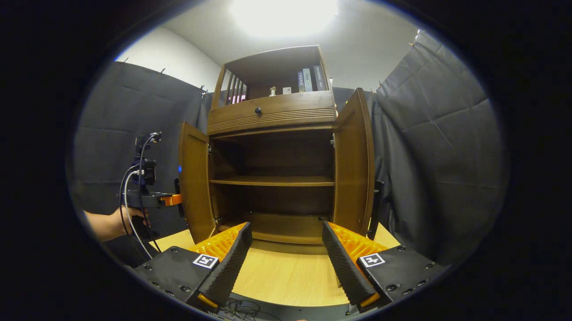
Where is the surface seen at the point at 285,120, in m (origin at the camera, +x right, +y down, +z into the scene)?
(-0.003, -0.163, 0.498)

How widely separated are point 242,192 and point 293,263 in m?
0.600

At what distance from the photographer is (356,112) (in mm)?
225

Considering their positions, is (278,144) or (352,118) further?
(278,144)

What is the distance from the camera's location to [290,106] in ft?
1.639

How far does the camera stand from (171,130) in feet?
2.873

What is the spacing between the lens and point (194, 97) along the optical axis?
1.076 metres

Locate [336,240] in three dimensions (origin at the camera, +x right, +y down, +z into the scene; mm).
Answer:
(42, 76, 99)

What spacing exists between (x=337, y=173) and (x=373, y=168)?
0.892ft

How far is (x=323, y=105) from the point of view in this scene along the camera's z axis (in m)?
0.473

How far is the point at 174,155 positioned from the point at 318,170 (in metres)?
1.118

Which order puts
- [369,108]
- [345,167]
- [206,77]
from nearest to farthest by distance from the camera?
[345,167] → [369,108] → [206,77]

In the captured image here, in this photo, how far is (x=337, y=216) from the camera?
43.0cm

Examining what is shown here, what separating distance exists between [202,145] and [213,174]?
17.1cm

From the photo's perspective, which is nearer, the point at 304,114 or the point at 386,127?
the point at 304,114

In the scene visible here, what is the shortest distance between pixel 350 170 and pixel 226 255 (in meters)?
0.299

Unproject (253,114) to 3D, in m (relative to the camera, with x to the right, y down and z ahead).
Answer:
(-0.126, -0.205, 0.531)

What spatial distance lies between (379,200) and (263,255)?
54.9 cm

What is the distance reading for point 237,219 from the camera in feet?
2.434

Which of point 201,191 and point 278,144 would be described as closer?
point 201,191

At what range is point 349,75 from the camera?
1356 mm

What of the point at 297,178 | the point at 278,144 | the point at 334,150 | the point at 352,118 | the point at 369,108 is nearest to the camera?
the point at 352,118

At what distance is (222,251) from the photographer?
0.265ft
